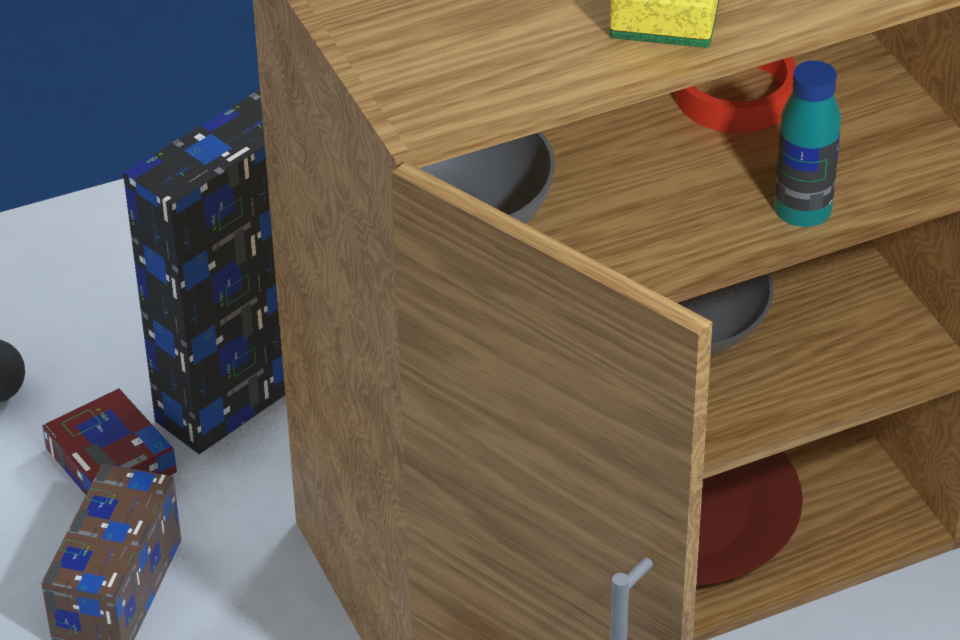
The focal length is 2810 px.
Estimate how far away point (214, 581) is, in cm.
231.0
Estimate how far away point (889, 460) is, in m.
2.385
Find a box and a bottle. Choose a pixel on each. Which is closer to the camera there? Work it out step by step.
Box: at (113, 556), depth ≈ 222.6 cm
Bottle: at (808, 147), depth ≈ 197.0 cm
Compare the depths: 197.0 < 222.6
Closer: bottle
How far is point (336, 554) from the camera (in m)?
2.254
